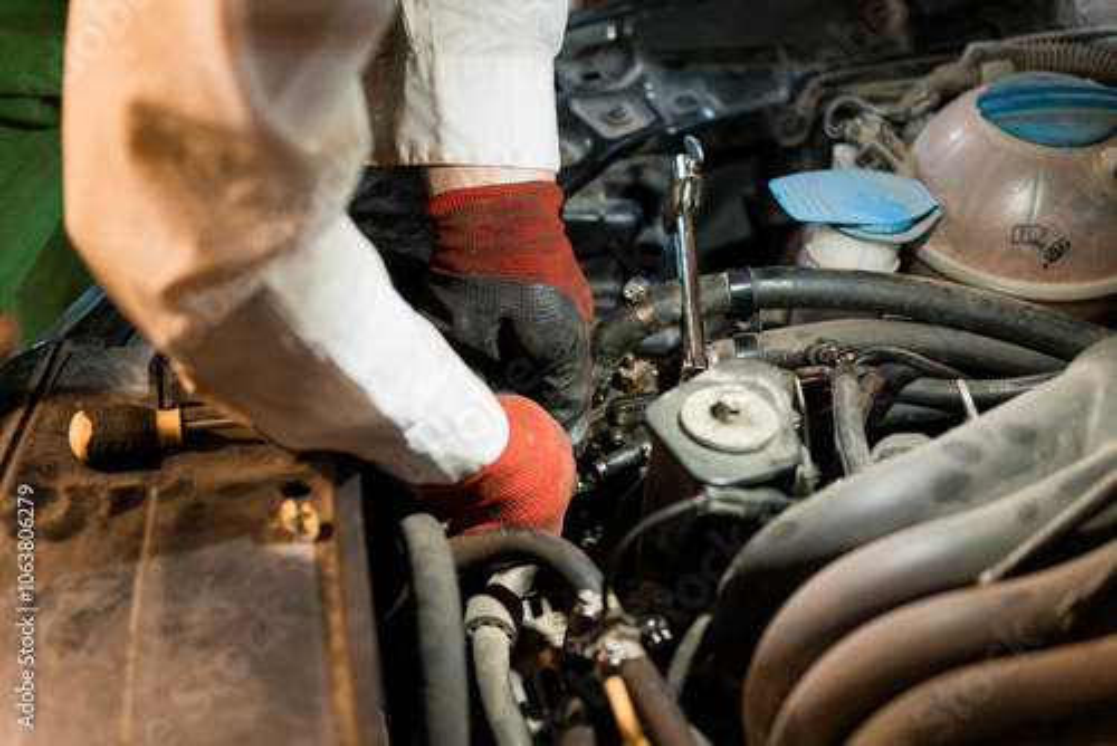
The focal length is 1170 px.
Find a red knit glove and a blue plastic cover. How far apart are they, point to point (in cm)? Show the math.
Red knit glove: pixel (514, 295), depth ≈ 73.8 cm
Blue plastic cover: pixel (854, 199), depth ≈ 84.2 cm
Gap across the image ≈ 25.2 cm
Depth gap = 84.2 - 73.8 = 10.4 cm
Straight-line distance = √(gap across the image² + depth gap²) = √(25.2² + 10.4²) = 27.3 cm
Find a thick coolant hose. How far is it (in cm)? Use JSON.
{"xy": [847, 295], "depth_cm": 79.1}
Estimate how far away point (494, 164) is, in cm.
76.1
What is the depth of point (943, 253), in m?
0.84
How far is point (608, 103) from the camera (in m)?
1.03
